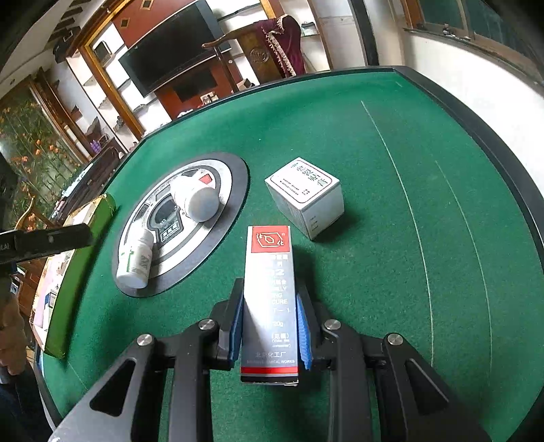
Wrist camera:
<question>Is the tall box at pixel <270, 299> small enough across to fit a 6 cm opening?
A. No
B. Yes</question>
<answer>B</answer>
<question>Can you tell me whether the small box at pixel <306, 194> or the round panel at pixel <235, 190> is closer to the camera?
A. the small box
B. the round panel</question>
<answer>A</answer>
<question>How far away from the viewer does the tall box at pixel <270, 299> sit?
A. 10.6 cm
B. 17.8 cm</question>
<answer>A</answer>
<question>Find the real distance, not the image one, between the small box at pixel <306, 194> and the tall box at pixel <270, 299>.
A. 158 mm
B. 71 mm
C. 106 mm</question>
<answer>B</answer>
